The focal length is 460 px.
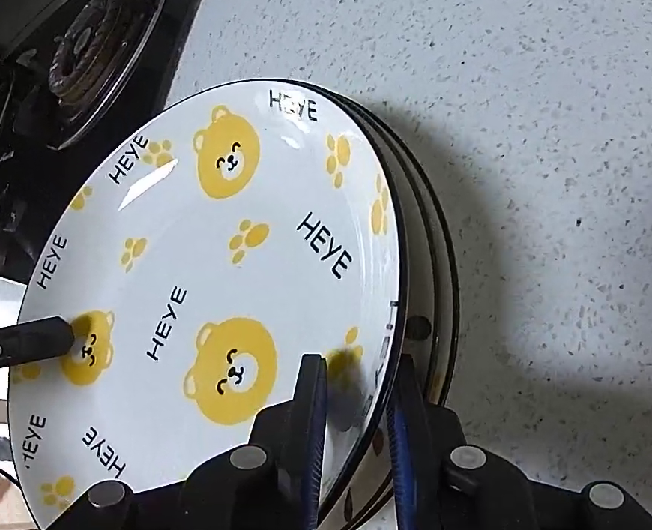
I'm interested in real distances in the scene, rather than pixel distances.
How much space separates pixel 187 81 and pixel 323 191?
0.159m

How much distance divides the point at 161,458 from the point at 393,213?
140mm

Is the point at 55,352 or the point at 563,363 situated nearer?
the point at 563,363

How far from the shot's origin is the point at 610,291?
12.5 cm

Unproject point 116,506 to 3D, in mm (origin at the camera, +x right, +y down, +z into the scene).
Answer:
(-36, 41, 65)

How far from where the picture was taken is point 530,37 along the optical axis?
0.499ft

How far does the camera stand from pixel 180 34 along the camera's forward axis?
0.902 feet

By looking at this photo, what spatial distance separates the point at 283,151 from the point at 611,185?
0.391ft

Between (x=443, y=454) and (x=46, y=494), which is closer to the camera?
(x=443, y=454)

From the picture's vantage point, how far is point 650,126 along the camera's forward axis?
0.124 meters

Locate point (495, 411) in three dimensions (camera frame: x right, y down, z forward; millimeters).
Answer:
(55, 48, 138)

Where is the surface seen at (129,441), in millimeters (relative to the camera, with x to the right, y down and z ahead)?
(-88, 79, 183)

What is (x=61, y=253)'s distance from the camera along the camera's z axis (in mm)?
217

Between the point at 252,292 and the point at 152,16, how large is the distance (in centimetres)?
25.2

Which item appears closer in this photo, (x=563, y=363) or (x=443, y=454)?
(x=443, y=454)

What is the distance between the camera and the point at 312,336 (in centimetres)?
15.4

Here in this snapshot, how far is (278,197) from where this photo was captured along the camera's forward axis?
0.176m

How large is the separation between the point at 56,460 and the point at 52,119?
0.938 ft

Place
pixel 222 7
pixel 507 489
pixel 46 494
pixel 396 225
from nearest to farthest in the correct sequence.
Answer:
pixel 507 489 → pixel 396 225 → pixel 46 494 → pixel 222 7

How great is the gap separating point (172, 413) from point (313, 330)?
0.257 ft

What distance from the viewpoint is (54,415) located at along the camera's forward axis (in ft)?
0.624

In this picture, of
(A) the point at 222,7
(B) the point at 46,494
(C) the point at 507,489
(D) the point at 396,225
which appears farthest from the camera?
(A) the point at 222,7

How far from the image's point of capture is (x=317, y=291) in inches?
6.24
